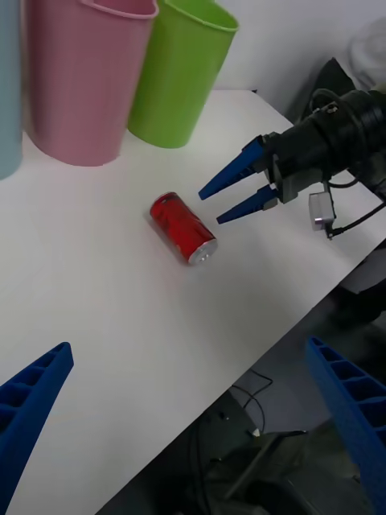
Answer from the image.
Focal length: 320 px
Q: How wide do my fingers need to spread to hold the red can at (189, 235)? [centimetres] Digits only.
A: 5.0
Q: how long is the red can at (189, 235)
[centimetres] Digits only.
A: 11.3
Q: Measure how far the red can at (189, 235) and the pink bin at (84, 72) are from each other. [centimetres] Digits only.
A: 24.8
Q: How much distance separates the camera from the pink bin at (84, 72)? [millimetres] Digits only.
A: 400
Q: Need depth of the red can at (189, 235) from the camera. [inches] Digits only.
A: 17.3
